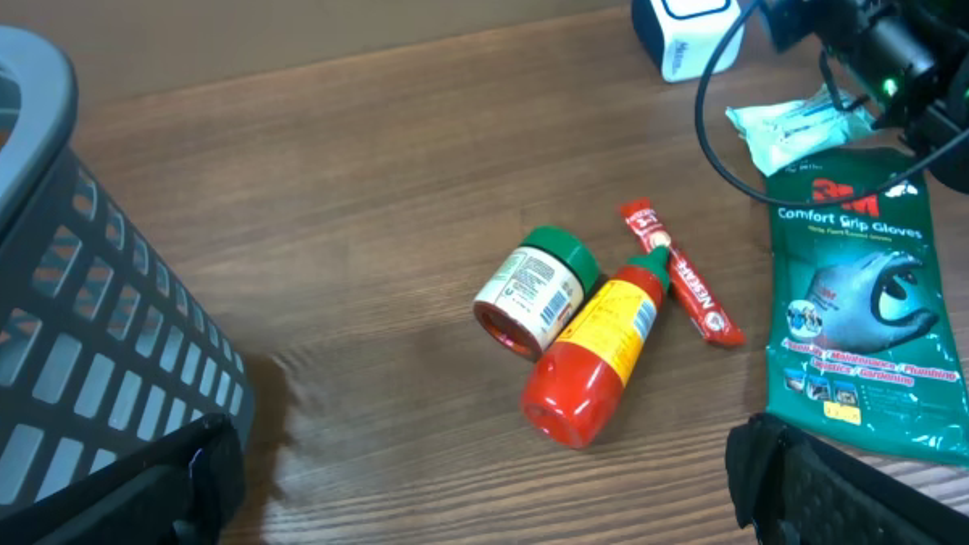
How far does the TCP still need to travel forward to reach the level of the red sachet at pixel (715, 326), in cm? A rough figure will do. 27 cm
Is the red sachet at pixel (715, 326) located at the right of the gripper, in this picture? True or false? true
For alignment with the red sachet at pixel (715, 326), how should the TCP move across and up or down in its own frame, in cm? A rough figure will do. right by 17 cm, down by 15 cm
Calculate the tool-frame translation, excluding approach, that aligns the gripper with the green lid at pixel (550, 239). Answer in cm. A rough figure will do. right by 4 cm, down by 9 cm
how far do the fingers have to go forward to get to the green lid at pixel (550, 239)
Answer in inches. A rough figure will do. 11 in
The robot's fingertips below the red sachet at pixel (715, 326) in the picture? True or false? true
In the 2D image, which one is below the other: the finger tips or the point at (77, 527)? the point at (77, 527)
